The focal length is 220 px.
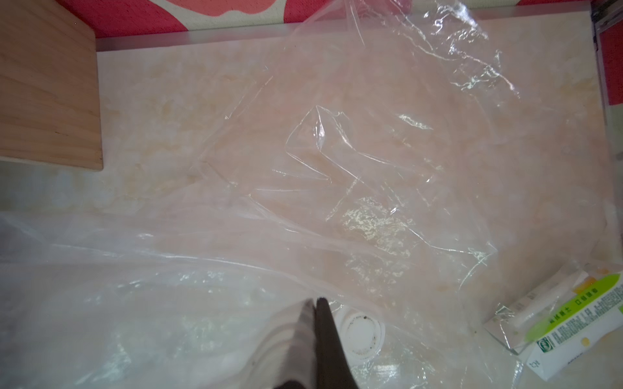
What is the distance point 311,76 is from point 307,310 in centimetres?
29.3

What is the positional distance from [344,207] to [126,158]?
31.3 centimetres

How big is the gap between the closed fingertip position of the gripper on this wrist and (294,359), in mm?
32

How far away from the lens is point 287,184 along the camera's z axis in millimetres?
292

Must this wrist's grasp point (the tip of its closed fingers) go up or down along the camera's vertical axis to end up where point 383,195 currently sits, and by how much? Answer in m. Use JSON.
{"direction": "up", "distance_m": 0.045}

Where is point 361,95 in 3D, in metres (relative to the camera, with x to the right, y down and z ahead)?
(0.069, -0.121, 0.297)

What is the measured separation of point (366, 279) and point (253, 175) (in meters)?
0.20

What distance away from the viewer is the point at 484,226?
0.28 metres

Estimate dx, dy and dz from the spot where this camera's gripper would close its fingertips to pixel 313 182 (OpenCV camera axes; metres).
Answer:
(0.003, -0.061, 0.195)

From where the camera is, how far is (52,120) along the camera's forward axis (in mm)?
260

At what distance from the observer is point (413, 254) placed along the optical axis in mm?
277

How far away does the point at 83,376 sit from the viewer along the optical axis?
286 mm

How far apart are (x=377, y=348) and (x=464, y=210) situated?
0.643 feet

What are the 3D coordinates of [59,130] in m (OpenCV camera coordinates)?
(-0.306, -0.068, 0.265)

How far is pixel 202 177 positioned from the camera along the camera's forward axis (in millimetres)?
301

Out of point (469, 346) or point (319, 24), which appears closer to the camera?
point (469, 346)

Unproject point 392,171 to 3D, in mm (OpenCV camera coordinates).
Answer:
(107, -24, 287)

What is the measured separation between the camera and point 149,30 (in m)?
0.32

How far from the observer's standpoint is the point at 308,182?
0.954 ft

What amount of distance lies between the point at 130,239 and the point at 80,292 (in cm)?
9.4

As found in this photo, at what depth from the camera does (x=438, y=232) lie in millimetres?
278

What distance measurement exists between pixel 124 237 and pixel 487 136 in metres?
0.50

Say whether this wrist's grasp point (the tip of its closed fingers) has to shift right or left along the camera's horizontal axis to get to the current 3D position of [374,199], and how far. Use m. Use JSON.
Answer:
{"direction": "right", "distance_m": 0.083}
